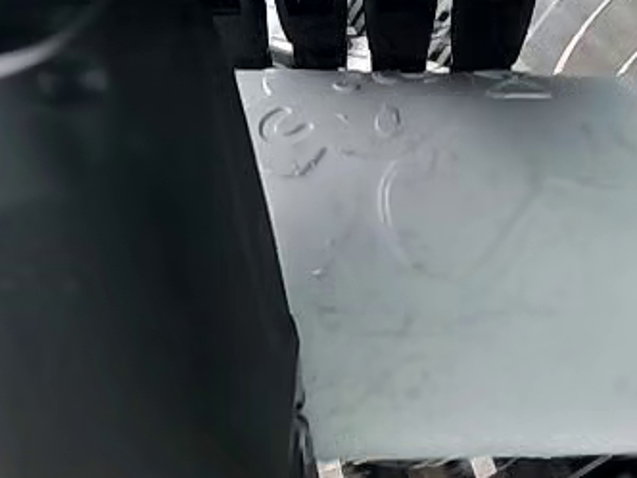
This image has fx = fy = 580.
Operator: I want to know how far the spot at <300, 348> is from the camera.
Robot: Its depth is about 82 mm.
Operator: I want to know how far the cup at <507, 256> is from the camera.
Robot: Its depth is about 87 mm.
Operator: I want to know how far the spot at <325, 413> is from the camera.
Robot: Its depth is about 88 mm.
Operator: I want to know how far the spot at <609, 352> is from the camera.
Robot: Its depth is about 87 mm.
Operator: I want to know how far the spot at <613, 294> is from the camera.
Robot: Its depth is about 87 mm.
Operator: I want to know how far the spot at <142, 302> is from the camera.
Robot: Its depth is about 54 mm.
